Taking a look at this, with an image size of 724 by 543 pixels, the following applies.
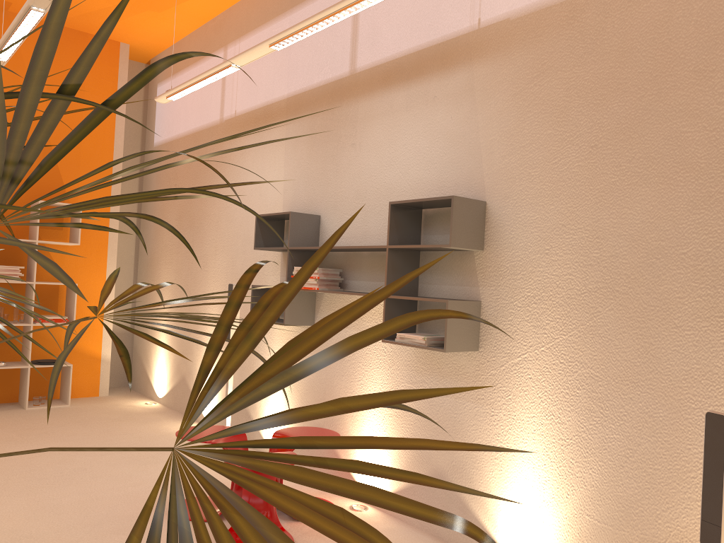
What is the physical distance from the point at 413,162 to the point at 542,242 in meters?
1.06

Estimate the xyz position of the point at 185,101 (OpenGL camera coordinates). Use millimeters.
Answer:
(-1820, 1754, -6469)

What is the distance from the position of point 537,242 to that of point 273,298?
2.09 m

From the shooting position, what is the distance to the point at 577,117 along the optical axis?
9.55ft

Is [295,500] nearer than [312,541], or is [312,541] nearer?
[295,500]

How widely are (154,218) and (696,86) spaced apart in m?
2.17

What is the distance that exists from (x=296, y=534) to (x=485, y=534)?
268 cm

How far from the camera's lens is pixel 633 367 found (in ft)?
8.67

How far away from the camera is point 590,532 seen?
2.75m

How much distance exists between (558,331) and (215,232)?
3680 millimetres

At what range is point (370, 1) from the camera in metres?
3.17

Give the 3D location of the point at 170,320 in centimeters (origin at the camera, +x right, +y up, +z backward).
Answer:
(-50, -13, -163)

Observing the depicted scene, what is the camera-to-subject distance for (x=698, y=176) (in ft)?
8.12

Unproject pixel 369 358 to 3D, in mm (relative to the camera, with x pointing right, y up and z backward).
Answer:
(47, -554, -3981)

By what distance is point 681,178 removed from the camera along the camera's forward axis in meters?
2.53

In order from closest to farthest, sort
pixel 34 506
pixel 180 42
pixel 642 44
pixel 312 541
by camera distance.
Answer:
pixel 642 44, pixel 312 541, pixel 34 506, pixel 180 42

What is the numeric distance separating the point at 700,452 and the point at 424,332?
5.12ft

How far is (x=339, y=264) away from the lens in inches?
169

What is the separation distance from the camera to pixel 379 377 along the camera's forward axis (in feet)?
12.8

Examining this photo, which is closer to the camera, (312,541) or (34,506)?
(312,541)

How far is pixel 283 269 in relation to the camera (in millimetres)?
4833

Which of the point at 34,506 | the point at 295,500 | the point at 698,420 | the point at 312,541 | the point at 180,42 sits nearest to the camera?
the point at 295,500

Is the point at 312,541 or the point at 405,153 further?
the point at 405,153
